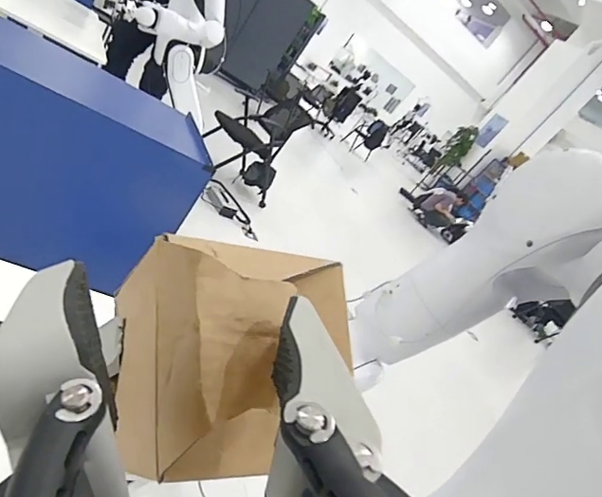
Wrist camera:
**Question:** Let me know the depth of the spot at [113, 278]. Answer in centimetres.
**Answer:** 120.4 centimetres

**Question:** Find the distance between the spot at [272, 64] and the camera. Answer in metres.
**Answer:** 6.602 metres

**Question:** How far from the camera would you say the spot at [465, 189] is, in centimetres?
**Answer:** 670.5 centimetres

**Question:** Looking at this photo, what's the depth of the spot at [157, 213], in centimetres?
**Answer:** 113.8 centimetres

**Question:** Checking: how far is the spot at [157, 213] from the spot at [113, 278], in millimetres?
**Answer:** 241 millimetres

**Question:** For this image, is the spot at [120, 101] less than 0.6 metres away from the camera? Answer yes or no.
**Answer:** No

